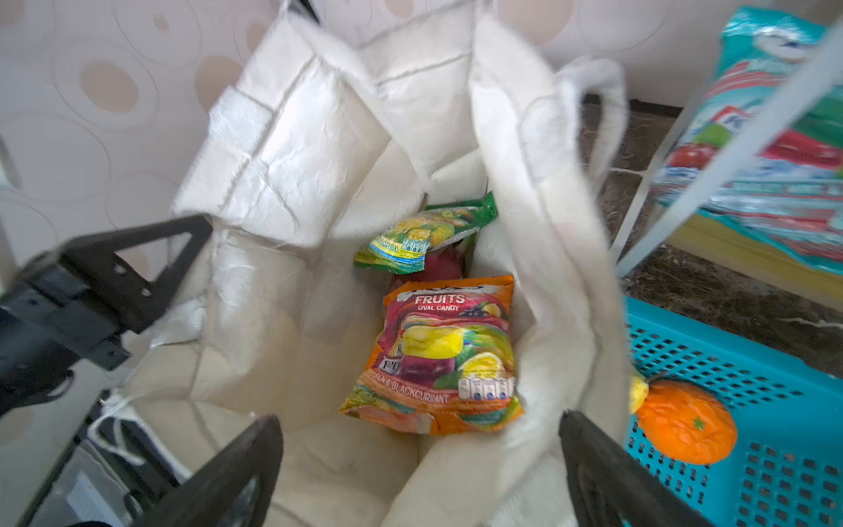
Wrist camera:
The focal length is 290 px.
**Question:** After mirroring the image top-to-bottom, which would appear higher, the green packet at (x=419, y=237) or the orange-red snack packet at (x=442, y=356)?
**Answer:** the orange-red snack packet

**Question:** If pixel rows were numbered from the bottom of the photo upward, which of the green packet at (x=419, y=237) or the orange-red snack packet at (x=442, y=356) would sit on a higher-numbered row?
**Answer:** the green packet

